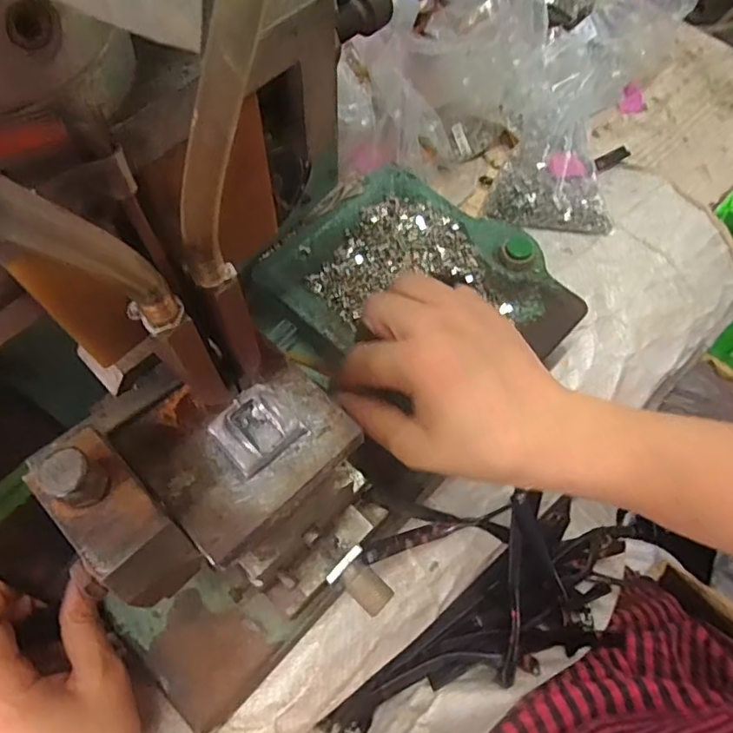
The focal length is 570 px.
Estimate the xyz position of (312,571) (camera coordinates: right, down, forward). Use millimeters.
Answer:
(-32, 120, 333)

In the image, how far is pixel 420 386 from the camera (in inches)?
10.62

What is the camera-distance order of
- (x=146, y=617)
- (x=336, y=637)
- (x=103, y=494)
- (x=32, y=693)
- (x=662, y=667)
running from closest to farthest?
1. (x=103, y=494)
2. (x=32, y=693)
3. (x=146, y=617)
4. (x=336, y=637)
5. (x=662, y=667)

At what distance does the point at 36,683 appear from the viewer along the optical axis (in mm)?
296

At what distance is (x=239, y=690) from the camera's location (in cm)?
34.0

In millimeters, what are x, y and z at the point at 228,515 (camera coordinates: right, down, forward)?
(-55, 60, 227)

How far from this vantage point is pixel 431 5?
63.3cm

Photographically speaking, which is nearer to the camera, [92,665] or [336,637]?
[92,665]

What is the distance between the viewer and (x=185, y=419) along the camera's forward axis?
24.6 cm

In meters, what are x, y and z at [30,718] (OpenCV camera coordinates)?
(-0.169, 0.178, 0.285)

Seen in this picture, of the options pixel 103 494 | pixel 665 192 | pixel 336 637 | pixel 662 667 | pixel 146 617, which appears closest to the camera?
pixel 103 494

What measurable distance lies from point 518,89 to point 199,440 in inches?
19.35

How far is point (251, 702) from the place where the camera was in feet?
1.22

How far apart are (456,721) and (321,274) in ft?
1.11

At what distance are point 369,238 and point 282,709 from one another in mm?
332

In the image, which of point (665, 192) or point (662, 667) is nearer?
point (662, 667)

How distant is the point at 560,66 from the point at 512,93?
0.05 metres

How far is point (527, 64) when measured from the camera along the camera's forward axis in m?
0.54

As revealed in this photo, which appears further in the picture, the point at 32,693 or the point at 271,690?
the point at 271,690

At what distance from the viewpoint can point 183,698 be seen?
0.33 meters

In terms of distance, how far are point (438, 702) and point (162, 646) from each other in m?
0.22

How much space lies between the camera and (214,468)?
0.24m

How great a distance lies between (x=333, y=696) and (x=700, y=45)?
0.90m
